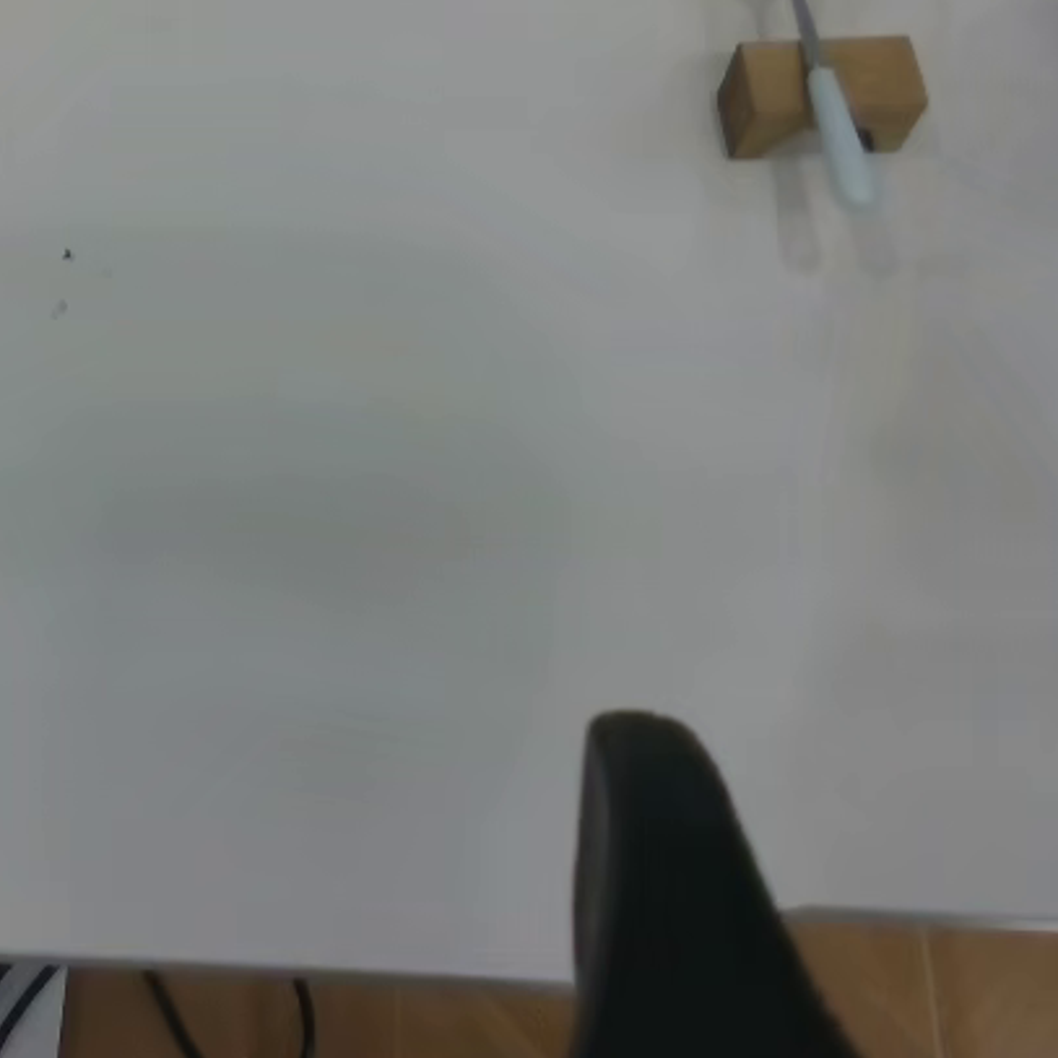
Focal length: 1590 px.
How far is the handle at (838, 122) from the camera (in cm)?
55.9
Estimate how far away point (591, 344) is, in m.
0.54
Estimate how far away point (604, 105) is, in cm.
58.9
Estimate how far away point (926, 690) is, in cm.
49.2
